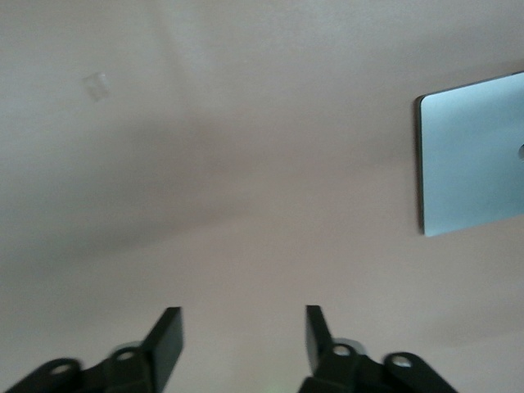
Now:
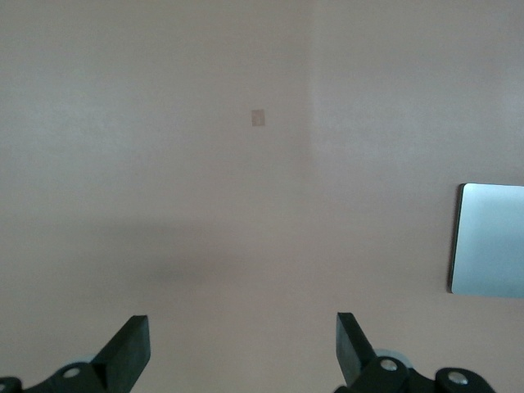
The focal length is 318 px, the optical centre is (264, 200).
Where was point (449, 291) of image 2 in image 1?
[423, 234]
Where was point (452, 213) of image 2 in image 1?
[410, 141]
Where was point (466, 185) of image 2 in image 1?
[424, 99]
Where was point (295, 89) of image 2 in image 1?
[133, 25]
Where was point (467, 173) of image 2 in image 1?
[421, 80]
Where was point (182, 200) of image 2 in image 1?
[50, 233]
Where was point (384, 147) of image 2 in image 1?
[298, 77]
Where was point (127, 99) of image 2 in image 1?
out of view
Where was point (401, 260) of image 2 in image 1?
[357, 217]
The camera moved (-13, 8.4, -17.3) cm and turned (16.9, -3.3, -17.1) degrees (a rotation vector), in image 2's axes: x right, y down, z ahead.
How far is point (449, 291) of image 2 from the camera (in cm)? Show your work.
Match in image 1: (423, 234)
Lens distortion: small
Without the rotation = (423, 234) rotated by (-16.9, 3.3, 17.1) degrees = (430, 393)
Disparity in y = 393 − 291 = 102 px
Pixels from centre = 393 − 200 = 193 px
Depth = (focal length × move down − pixels from centre × move ahead) ÷ disparity = (318 × 8.4 − 193 × (-17.3)) ÷ 102 = (2671.2 − (-3338.9)) ÷ 102 = 6010.1 ÷ 102 = 58.9 cm
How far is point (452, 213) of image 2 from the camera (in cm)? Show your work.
Match in image 1: (410, 141)
Lens distortion: small
Without the rotation = (410, 141) rotated by (-16.9, 3.3, 17.1) degrees = (431, 284)
Disparity in y = 284 − 213 = 71 px
Pixels from centre = 284 − 200 = 84 px
Depth = (focal length × move down − pixels from centre × move ahead) ÷ disparity = (318 × 8.4 − 84 × (-17.3)) ÷ 71 = (2671.2 − (-1453.2)) ÷ 71 = 4124.4 ÷ 71 = 58.1 cm
